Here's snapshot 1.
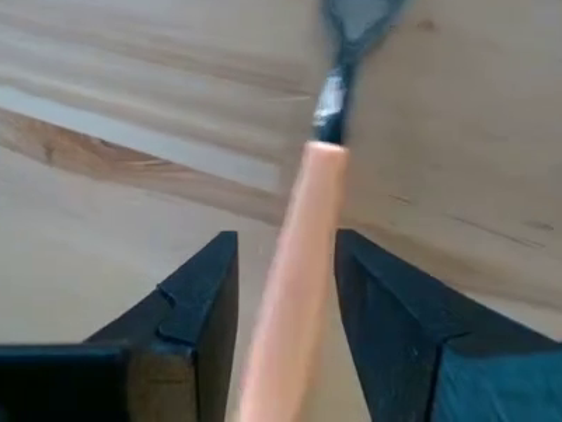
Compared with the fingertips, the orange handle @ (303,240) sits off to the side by six millimetres right.
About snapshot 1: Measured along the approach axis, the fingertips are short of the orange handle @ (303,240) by twenty-four millimetres.
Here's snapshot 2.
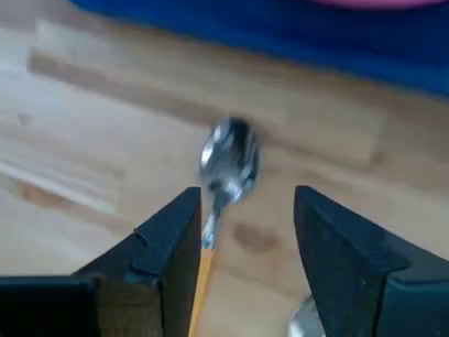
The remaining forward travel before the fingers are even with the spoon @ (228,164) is one hundred thirty-three millimetres.
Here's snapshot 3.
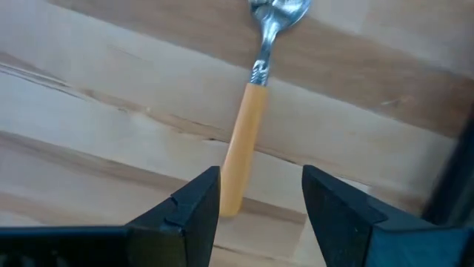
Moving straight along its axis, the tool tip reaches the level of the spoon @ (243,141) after sixty-five millimetres.
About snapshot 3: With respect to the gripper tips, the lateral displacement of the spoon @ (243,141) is ten millimetres left.
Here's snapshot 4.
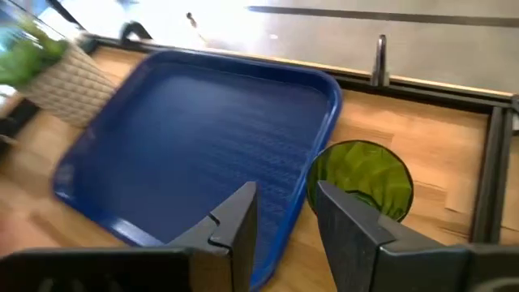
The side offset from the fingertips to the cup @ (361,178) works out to seventy-six millimetres right.
